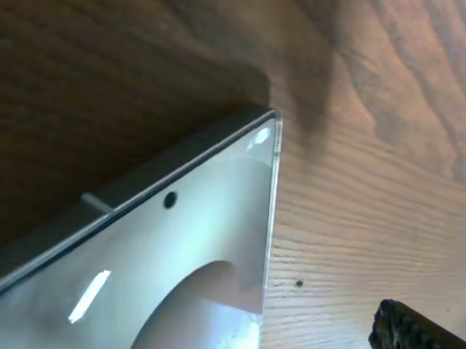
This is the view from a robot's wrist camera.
### What left/right and up/down correction puts the phone at x=136, y=292 dead ahead of the jaws (centimetres)? If it isn't there, say 'N/A'.
left 1.7, up 1.6

